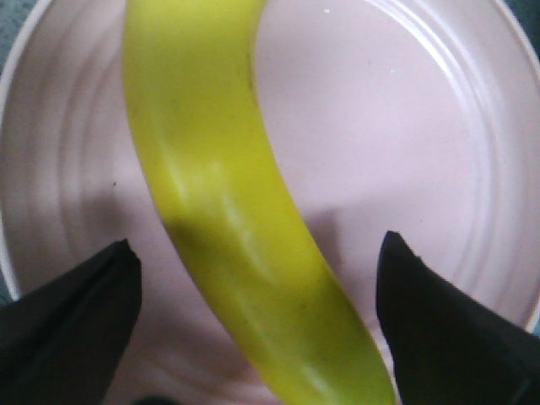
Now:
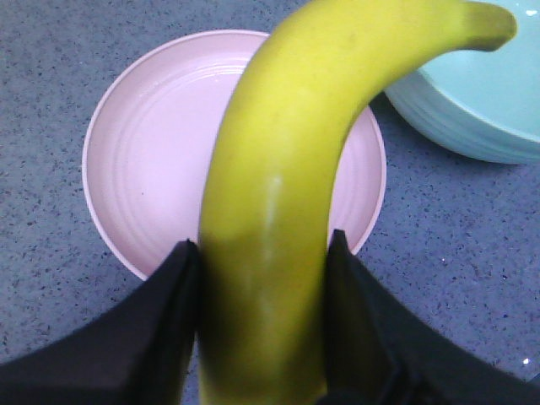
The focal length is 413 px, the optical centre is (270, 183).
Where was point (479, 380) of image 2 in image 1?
on the gripper
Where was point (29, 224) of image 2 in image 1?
out of view
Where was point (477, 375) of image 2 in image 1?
on the gripper
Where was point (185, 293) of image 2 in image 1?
on the gripper
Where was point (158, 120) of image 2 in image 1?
hidden
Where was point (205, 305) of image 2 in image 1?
moved
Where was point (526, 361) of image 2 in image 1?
out of view
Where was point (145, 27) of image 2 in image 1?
out of view
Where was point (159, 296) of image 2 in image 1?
on the gripper
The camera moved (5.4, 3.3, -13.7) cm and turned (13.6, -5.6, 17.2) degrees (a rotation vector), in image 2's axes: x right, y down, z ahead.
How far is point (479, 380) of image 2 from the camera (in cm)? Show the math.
Same point in image 1: it moves with the camera, so can't triangulate
Depth ≈ 6.6 cm
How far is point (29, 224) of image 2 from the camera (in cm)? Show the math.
Same point in image 1: out of view, so can't triangulate
Depth ≈ 27.2 cm
